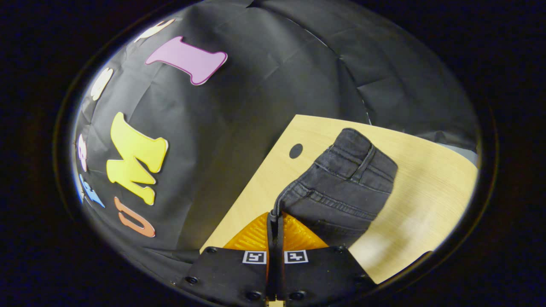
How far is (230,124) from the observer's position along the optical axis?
43.1 centimetres

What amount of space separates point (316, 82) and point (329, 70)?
0.358 feet

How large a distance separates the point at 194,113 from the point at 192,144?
116mm

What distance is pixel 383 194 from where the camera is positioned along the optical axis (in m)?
0.152

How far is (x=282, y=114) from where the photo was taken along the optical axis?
517 mm

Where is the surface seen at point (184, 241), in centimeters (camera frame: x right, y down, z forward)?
(-50.8, 54.4, 50.2)

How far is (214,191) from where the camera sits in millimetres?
503

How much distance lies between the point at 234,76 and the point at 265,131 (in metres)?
0.257

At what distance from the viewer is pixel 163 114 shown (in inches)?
12.08

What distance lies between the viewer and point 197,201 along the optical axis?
0.474 m

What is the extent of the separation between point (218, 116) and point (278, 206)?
381 mm

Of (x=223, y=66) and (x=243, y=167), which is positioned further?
(x=243, y=167)

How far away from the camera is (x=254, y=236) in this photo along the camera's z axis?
0.089 metres

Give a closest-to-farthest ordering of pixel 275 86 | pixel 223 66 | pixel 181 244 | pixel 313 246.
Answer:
pixel 313 246 < pixel 223 66 < pixel 275 86 < pixel 181 244

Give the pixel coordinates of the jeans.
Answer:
(341, 187)

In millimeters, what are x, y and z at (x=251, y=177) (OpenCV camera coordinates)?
(-97, 100, 574)

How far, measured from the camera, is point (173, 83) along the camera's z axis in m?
0.280

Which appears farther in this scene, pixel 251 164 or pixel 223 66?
pixel 251 164
